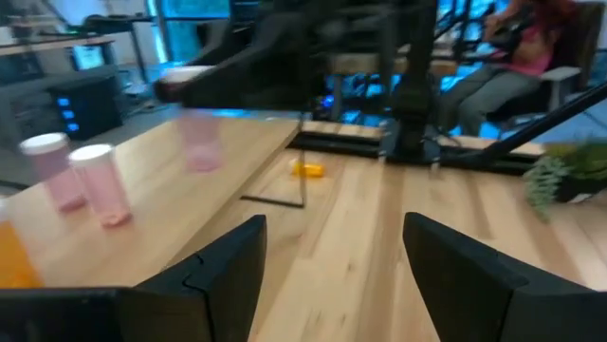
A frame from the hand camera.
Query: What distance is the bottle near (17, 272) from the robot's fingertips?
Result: roughly 0.173 m
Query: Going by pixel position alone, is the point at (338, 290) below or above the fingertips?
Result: below
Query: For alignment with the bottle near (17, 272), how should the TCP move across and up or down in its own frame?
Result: 0.163 m left, 0.048 m down
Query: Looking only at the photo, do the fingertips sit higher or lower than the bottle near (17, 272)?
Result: higher
